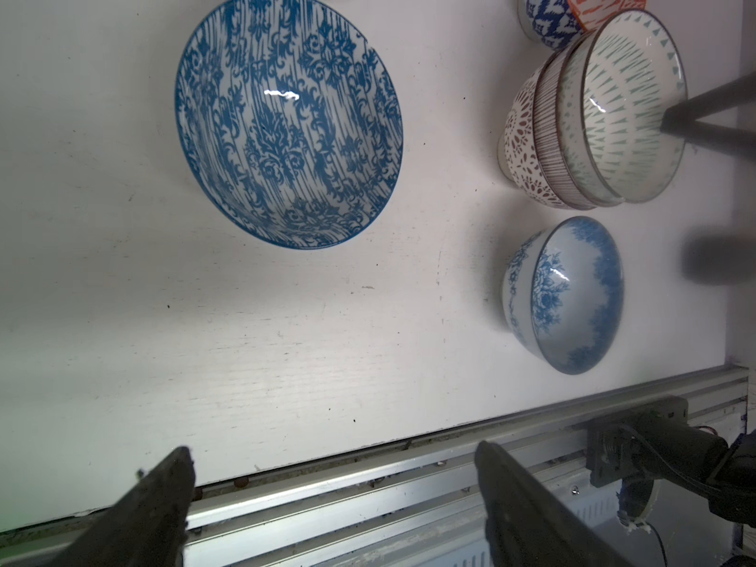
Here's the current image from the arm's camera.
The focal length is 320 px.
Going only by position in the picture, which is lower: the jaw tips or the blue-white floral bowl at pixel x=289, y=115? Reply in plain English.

In the picture, the jaw tips appear lower than the blue-white floral bowl at pixel x=289, y=115.

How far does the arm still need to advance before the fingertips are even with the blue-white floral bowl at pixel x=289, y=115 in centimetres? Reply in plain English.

I'd say 16.2 centimeters.

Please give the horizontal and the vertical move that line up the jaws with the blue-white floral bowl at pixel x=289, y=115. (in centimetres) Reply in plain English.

Move the gripper 3.2 centimeters to the left and 8.4 centimeters up.

